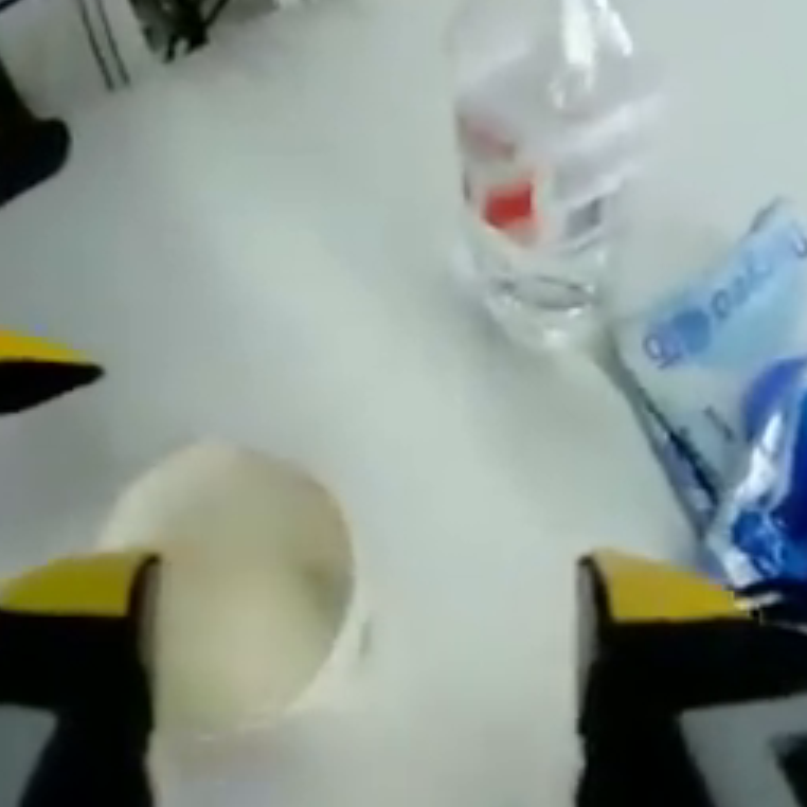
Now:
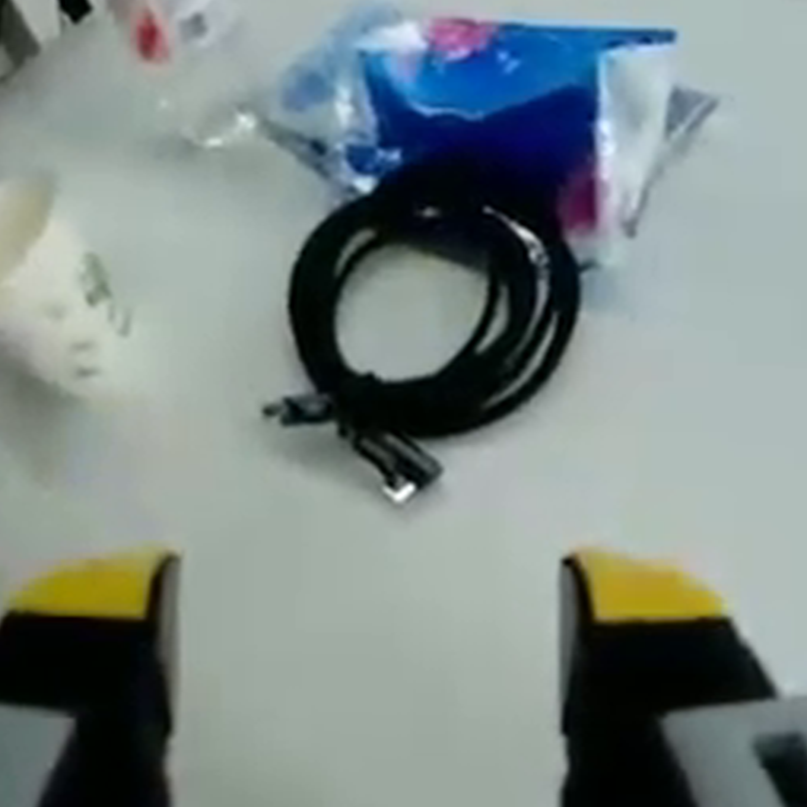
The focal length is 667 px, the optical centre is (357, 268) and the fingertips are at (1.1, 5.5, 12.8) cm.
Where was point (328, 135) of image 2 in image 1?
[711, 454]
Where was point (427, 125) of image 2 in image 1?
out of view
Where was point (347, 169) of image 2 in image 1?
[725, 538]
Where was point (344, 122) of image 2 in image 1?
[754, 480]
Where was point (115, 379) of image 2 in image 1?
[336, 715]
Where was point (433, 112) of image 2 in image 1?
out of view
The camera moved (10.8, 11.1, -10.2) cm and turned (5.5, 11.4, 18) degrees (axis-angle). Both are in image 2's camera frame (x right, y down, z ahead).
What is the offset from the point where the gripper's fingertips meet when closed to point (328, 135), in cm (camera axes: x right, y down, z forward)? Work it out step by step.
Same point in image 1: (711, 454)
Lens distortion: too large to triangulate
Estimated depth ≈ 32.6 cm
Right of the camera = (x - centre x) · depth / focal length = (328 - 357) · 32.6 / 667 = -1.4 cm
Down from the camera = (y - centre y) · depth / focal length = (135 - 268) · 32.6 / 667 = -6.5 cm
From the fingertips = (right, down, depth) - fingertips = (-1.4, -6.5, 32.6) - (1.1, 5.5, 12.8) = (-2.5, -12.0, 19.8) cm
Would the fingertips close on that exact spot? no
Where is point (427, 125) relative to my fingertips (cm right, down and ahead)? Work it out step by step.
Same point in image 1: out of view, so can't triangulate
Estimated depth ≈ 26.7 cm
Right of the camera ≈ 2.9 cm
Down from the camera ≈ -5.9 cm
From the fingertips = (right, down, depth) - fingertips = (2.9, -5.9, 26.7) - (1.1, 5.5, 12.8) = (1.8, -11.4, 13.9) cm
Would the fingertips close on that exact spot? no
